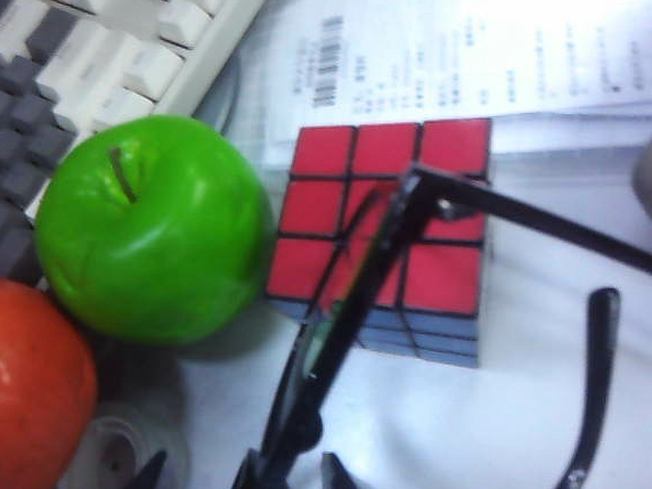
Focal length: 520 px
The width of the green apple located at (154,231) is 3.0 inches.
From the lens, the green apple located at (154,231) is about 6.1 inches away.
